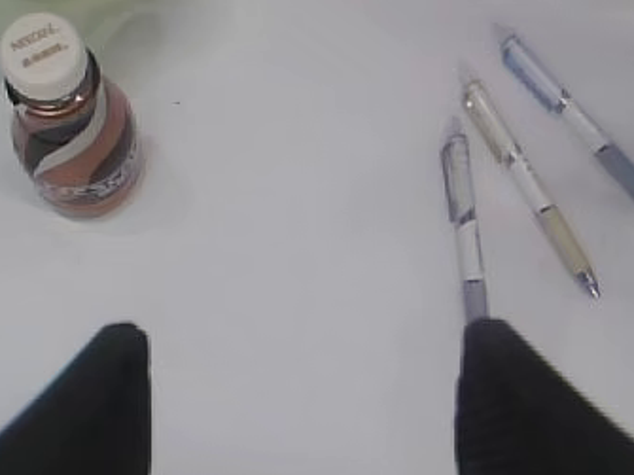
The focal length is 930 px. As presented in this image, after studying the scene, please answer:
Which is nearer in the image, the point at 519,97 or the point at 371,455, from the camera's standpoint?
the point at 371,455

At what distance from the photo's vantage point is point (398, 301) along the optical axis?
51.1cm

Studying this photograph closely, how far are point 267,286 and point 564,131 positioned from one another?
0.197 m

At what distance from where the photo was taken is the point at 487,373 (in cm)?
10.5

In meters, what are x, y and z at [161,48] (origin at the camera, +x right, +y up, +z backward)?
(-0.090, 0.109, -0.530)

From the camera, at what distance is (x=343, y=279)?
511 mm

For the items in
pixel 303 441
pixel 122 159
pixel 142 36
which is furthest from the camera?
pixel 142 36

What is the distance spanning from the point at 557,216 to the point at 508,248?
0.109 feet

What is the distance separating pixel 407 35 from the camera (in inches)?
21.61

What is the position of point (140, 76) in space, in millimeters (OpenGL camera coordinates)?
(-101, 92, -524)

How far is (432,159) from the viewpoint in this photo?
533 mm

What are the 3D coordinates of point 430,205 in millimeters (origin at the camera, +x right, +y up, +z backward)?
(64, 18, -526)

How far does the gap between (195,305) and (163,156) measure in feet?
0.280

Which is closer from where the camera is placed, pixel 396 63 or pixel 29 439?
pixel 29 439

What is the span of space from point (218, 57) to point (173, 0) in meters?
0.047

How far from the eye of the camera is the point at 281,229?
20.21 inches

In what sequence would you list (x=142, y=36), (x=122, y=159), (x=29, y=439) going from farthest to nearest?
(x=142, y=36) > (x=122, y=159) > (x=29, y=439)

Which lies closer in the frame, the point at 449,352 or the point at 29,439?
the point at 29,439

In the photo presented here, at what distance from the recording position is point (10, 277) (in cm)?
49.1

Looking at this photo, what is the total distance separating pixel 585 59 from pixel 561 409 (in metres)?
0.497

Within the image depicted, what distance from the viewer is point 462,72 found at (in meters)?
0.547

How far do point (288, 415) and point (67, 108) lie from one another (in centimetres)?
20.5

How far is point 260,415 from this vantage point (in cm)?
49.0
